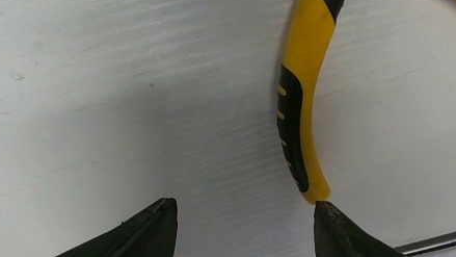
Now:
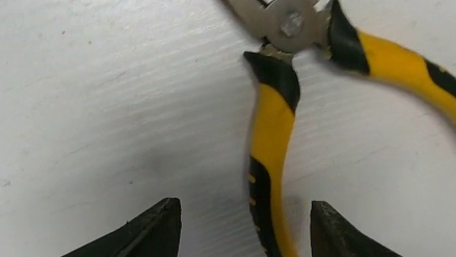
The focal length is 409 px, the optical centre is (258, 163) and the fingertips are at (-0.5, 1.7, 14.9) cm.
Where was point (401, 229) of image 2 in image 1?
[425, 155]
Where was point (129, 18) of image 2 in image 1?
out of view
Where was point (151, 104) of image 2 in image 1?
out of view
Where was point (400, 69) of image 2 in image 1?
out of view
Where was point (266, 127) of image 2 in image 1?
[302, 34]
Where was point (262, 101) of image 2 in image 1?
[300, 4]
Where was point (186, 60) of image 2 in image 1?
out of view
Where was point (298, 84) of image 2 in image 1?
out of view
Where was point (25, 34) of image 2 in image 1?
out of view
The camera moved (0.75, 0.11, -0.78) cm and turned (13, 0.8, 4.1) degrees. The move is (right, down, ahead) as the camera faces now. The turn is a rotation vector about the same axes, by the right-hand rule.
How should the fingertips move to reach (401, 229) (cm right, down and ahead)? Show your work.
Same point in image 1: (425, 155)
Lens distortion: small
Without the rotation = (425, 155) rotated by (-13, -0.8, -4.1) degrees = (424, 237)
Parallax in x = 424 − 401 = 23 px
Pixels from centre = 424 − 258 = 166 px
Depth = (focal length × move right − pixels from centre × move ahead) / parallax = (409 × 0.75 − 166 × (-0.78)) / 23 = (306.75 − (-129.48)) / 23 = 436.23 / 23 = 19.0 cm
Right of the camera = (x − centre x) × depth / focal length = (401 − 258) × 19.0 / 409 = 6.6 cm
Down from the camera = (y − centre y) × depth / focal length = (229 − 163) × 19.0 / 409 = 3.1 cm
From the fingertips = (right, down, depth) − fingertips = (6.6, 3.1, 19.0) − (-0.5, 1.7, 14.9) = (7.1, 1.4, 4.1) cm
Is that point where the fingertips would close? no
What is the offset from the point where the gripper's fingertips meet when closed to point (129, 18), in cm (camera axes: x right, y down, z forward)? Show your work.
Same point in image 1: out of view, so can't triangulate
Depth by eye ≈ 13.6 cm
Right of the camera = (x − centre x) × depth / focal length = (129 − 258) × 13.6 / 409 = -4.3 cm
Down from the camera = (y − centre y) × depth / focal length = (18 − 163) × 13.6 / 409 = -4.8 cm
From the fingertips = (right, down, depth) − fingertips = (-4.3, -4.8, 13.6) − (-0.5, 1.7, 14.9) = (-3.8, -6.5, -1.3) cm
Is that point where the fingertips would close? no
